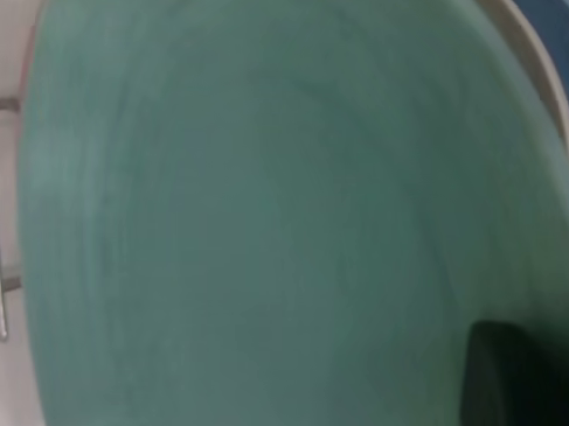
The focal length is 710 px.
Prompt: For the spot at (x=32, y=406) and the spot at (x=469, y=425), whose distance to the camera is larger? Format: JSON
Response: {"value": "spot at (x=32, y=406)"}

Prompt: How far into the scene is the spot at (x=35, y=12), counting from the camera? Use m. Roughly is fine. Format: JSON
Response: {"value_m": 0.34}

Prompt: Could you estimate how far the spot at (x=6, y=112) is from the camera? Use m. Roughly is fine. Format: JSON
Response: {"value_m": 0.34}

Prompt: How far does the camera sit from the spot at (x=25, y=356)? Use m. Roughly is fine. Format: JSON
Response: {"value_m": 0.36}

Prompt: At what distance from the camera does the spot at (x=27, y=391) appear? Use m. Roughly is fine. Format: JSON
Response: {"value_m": 0.36}

